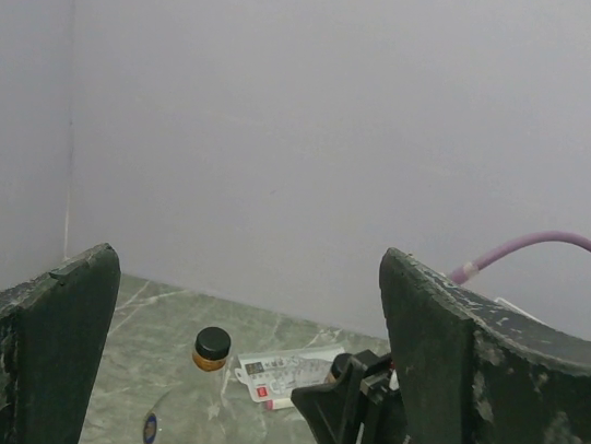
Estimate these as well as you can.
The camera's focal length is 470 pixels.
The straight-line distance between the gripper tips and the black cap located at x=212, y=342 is 25.0 cm.
